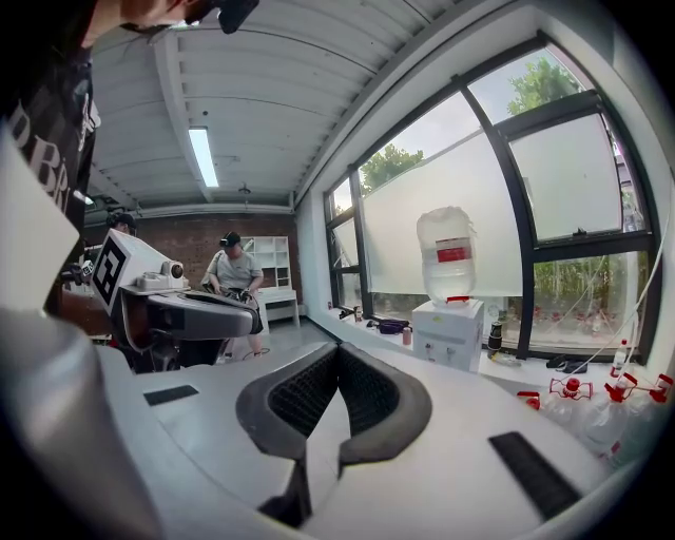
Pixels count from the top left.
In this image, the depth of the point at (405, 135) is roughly 1.4 m.
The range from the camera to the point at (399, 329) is 1.5 m.
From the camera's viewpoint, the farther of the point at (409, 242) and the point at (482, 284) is the point at (409, 242).
